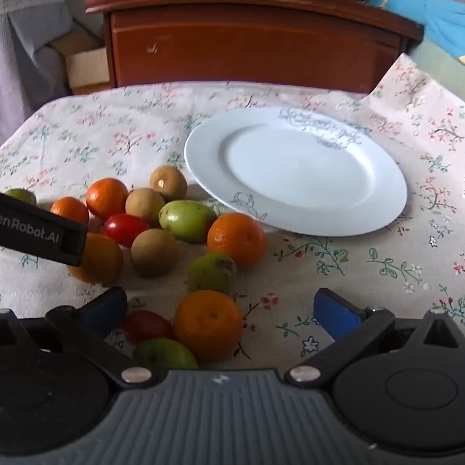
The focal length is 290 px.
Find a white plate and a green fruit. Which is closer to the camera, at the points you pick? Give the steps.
White plate: pixel (301, 172), depth ≈ 23.7 cm
Green fruit: pixel (214, 271), depth ≈ 13.6 cm
Depths: 13.6 < 23.7
Closer to the camera: green fruit
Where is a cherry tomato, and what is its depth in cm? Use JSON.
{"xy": [141, 325], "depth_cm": 12.3}
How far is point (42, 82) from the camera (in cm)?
43.9
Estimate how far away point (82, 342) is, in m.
0.067
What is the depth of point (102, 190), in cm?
18.4
